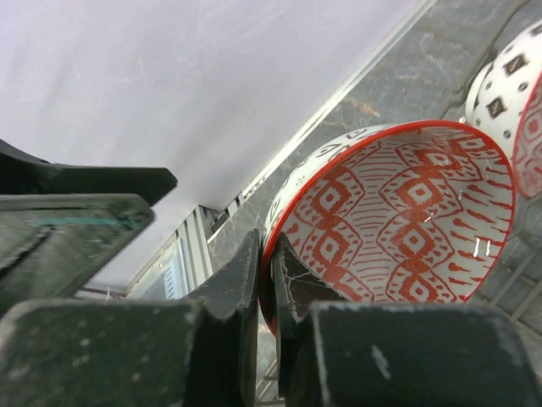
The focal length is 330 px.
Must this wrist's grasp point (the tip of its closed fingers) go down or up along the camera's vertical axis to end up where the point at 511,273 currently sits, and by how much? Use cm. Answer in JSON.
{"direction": "down", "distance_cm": 3.5}

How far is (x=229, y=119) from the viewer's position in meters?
0.506

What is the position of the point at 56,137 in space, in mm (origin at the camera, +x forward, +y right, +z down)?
(447, -293, -91)

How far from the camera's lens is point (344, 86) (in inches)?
18.34

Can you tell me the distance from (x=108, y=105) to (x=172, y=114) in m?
0.083

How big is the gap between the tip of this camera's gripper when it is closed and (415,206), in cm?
8.4

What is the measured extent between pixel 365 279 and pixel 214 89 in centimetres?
37.4

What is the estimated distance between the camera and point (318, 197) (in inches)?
6.31

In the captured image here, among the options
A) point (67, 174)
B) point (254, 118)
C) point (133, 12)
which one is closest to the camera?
point (67, 174)

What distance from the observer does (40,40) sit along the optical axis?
1.195ft

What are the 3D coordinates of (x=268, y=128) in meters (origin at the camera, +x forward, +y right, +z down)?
(0.536, -0.003, -0.123)

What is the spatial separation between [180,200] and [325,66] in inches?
12.98

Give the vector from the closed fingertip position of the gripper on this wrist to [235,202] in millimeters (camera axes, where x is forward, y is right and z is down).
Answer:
(417, -60, -21)

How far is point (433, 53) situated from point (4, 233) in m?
0.403

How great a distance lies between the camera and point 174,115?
1.560 feet

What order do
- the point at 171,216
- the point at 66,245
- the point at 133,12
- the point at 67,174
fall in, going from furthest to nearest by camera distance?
the point at 171,216 > the point at 133,12 > the point at 67,174 > the point at 66,245

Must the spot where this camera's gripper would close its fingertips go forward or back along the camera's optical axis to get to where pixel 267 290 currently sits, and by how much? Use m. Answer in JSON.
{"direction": "back", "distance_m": 0.066}

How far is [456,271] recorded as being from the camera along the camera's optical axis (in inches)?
6.88

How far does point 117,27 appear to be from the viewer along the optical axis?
0.378m

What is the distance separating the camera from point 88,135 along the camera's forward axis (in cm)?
45.8

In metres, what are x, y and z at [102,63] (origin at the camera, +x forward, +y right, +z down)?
(0.400, -0.205, -0.172)

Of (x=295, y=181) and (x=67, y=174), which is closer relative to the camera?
(x=295, y=181)

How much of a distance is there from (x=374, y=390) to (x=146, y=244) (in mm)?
671

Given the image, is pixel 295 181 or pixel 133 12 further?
pixel 133 12

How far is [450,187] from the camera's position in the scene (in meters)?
0.168

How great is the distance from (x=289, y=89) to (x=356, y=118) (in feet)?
0.454
